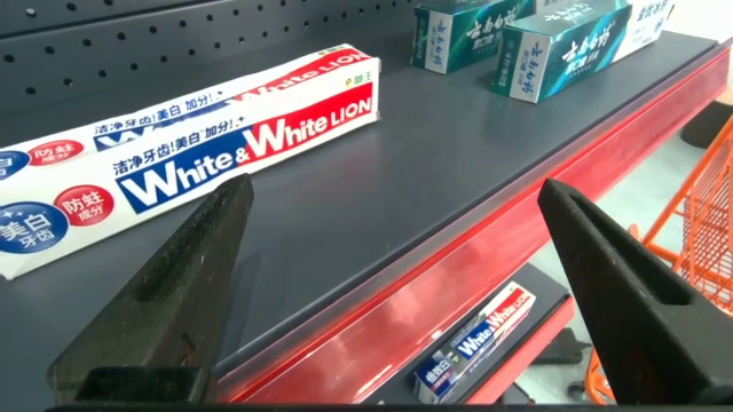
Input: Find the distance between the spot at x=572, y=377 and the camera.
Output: 1109 millimetres
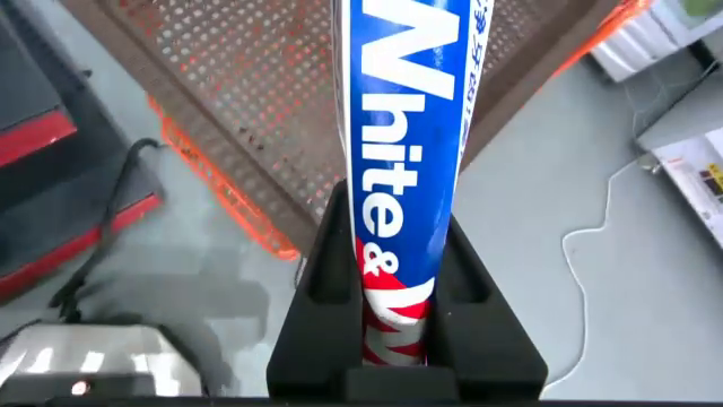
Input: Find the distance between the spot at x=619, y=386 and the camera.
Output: 1073 millimetres
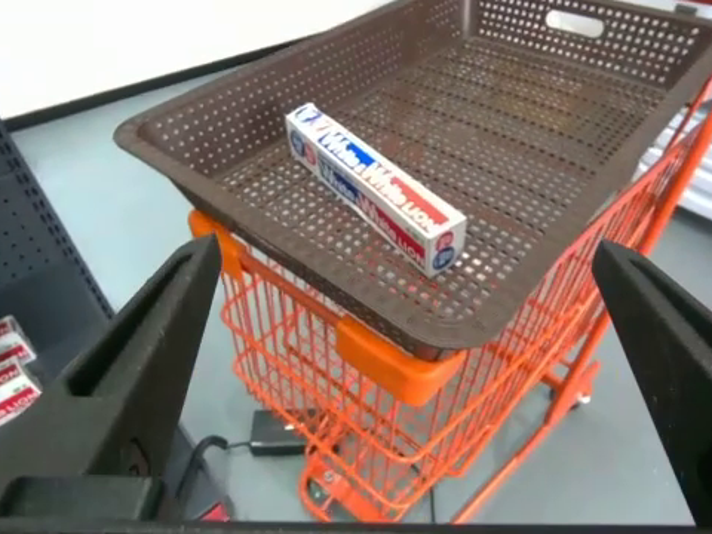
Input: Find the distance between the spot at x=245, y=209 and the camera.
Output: 328 millimetres
